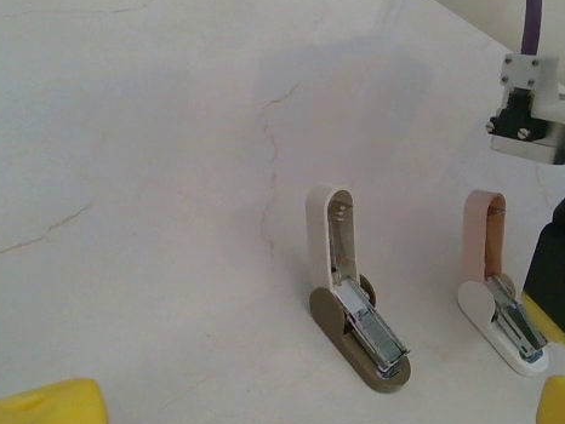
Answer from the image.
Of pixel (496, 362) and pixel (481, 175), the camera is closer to pixel (496, 362).
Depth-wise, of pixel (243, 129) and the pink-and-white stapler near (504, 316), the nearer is the pink-and-white stapler near (504, 316).
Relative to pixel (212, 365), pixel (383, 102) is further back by twenty-three centimetres.
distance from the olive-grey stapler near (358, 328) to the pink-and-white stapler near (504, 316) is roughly ten centimetres
